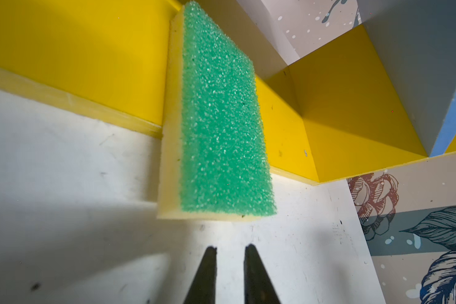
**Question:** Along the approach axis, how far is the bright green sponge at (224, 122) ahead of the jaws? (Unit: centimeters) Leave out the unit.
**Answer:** 4.1

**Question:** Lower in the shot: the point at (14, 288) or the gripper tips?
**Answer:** The point at (14, 288).

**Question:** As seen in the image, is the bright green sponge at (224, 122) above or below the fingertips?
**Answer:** Above.

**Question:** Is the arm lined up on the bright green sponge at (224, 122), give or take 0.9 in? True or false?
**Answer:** False.

